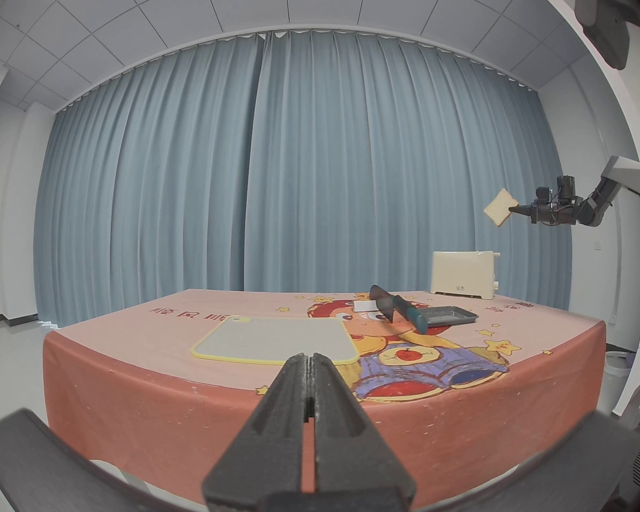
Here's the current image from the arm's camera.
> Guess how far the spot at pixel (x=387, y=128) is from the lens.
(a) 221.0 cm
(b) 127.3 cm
b
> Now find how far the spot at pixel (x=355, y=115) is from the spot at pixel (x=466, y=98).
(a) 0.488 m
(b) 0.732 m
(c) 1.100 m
c
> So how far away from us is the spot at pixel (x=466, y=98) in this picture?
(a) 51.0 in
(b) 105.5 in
a
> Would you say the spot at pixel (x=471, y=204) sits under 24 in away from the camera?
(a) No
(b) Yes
a
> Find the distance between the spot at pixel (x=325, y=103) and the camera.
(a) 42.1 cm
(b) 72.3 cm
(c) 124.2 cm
c
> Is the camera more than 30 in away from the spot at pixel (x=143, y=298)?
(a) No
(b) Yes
b
